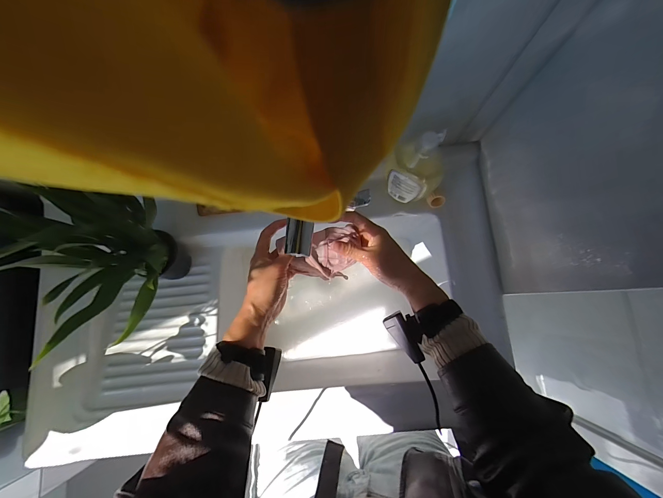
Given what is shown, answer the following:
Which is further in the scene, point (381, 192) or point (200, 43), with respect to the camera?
point (381, 192)

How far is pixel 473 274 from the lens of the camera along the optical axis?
19.94 inches

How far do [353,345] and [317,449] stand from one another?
0.642 feet

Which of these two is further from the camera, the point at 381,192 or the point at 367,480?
the point at 381,192

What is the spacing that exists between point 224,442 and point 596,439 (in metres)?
0.732

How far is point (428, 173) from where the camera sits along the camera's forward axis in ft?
1.546

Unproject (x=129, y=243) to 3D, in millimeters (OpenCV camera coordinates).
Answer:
(-315, -9, 453)

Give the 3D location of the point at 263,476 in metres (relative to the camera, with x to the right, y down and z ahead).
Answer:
(-0.127, 0.425, 0.541)

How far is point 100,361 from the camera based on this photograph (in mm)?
525

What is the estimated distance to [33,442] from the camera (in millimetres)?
472

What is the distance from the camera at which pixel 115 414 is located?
49.8 cm

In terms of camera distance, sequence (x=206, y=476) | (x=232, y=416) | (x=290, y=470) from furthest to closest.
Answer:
(x=290, y=470)
(x=232, y=416)
(x=206, y=476)

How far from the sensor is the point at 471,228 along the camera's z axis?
1.692 ft

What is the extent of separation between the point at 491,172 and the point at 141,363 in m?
0.708

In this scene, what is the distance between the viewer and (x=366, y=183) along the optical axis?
57.6 cm

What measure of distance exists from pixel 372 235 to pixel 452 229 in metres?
0.199

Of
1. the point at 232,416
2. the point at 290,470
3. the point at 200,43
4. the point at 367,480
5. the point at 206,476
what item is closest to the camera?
the point at 206,476

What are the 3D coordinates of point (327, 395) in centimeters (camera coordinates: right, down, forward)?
(-0.9, 35.9, 70.9)

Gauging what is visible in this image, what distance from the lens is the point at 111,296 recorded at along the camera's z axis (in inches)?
13.50

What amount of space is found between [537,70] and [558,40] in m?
0.041

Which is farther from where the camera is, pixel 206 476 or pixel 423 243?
pixel 423 243

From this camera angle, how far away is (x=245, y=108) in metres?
0.513

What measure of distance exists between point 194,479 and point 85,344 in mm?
403
